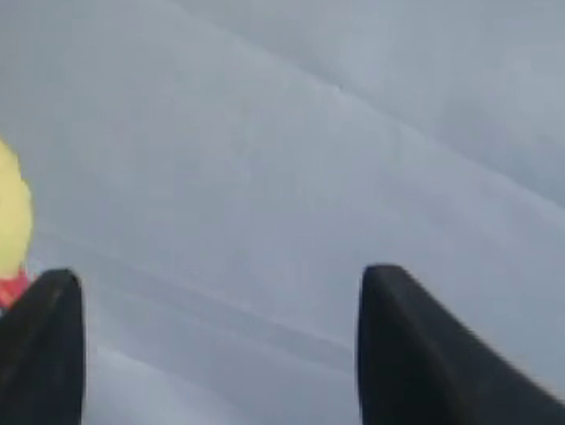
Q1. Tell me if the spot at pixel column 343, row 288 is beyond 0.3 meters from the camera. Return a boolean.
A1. true

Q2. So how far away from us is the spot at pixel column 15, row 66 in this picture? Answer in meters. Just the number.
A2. 0.503

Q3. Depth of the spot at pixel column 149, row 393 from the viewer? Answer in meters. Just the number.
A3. 0.612

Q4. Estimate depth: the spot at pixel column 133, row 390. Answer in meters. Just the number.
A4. 0.613

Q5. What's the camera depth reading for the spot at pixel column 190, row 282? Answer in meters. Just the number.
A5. 0.559

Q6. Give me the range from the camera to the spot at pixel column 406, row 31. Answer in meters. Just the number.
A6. 0.449

